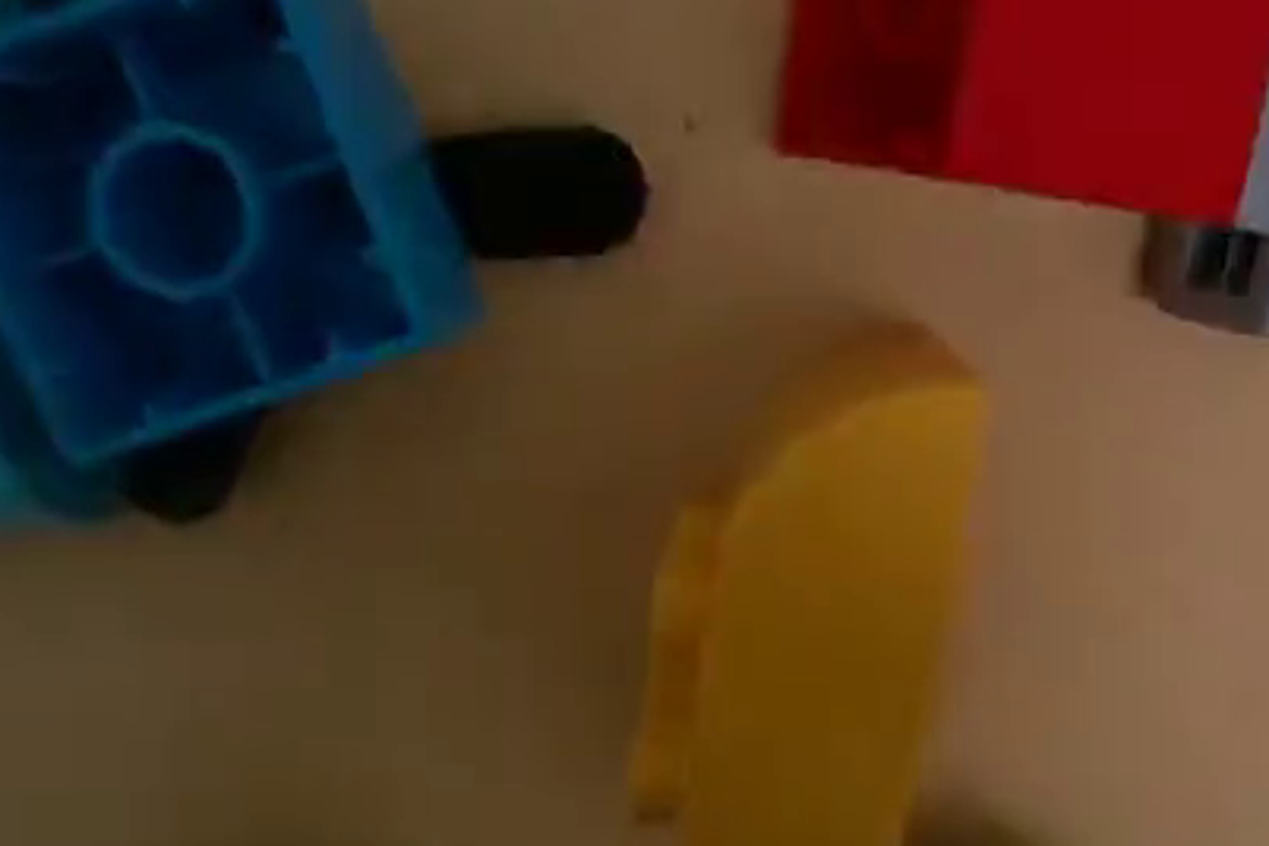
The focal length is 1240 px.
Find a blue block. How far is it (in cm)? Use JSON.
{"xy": [181, 203], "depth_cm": 9.9}
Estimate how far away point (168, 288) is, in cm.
9.6
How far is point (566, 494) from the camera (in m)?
0.130
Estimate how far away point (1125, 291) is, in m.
0.125
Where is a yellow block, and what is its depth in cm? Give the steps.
Pixel: (828, 677)
Opposite edges: (648, 661), (933, 718)
Apparent size = sqrt((933 - 648)^2 + (718 - 661)^2) = 291 px
Physical size ≈ 2.5 cm
Depth = focal length * physical size / apparent size = 1240 * 2.5 / 291 = 10.7 cm
